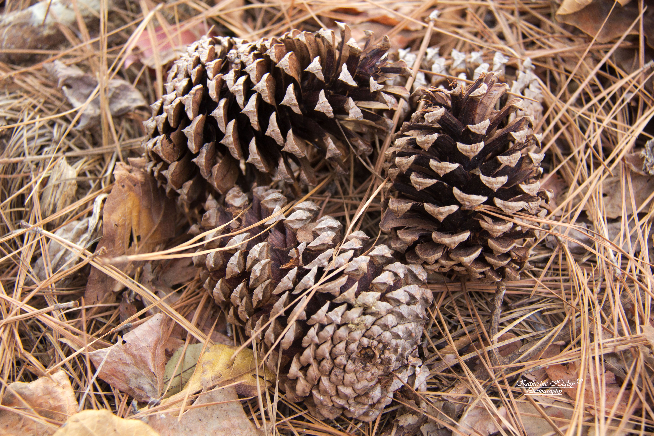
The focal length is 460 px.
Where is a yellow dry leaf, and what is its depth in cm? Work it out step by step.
Pixel: (226, 372)
Endpoints: (161, 401), (265, 366)
Apparent size = sqrt((265 - 161)^2 + (401 - 366)^2) = 110 px
True size: about 4.6 cm
Depth = focal length * true size / apparent size = 460 * 4.6 / 110 = 19.2 cm
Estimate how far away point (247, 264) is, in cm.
18.8
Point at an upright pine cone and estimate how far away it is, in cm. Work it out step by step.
Pixel: (267, 110)
Endpoints: (143, 145), (406, 68)
Apparent size = sqrt((406 - 143)^2 + (145 - 68)^2) = 274 px
True size: about 12.3 cm
Depth = focal length * true size / apparent size = 460 * 12.3 / 274 = 20.6 cm
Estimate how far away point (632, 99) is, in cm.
25.0
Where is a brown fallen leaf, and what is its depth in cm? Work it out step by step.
Pixel: (130, 227)
Endpoints: (100, 302), (151, 176)
Apparent size = sqrt((151 - 100)^2 + (302 - 176)^2) = 136 px
True size: about 6.7 cm
Depth = focal length * true size / apparent size = 460 * 6.7 / 136 = 22.7 cm
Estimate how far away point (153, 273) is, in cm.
23.1
